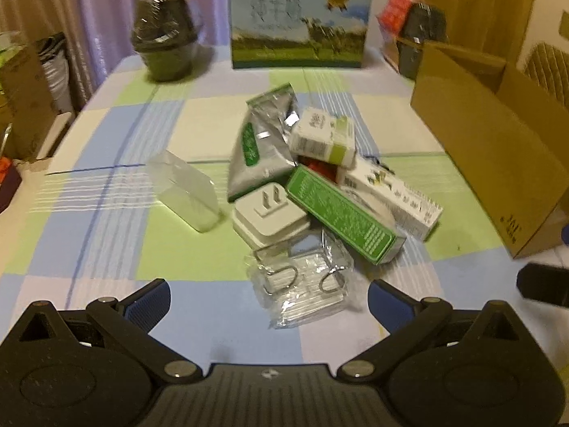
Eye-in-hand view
Input: Does the left half of the photo contain more or less of the cardboard box located at (529, 161) than the right half?
A) less
B) more
Output: A) less
Input: Sweeping your eyes across from the right edge, would the cardboard box located at (529, 161) be seen before or after the midpoint?
A) after
B) before
Output: B) before
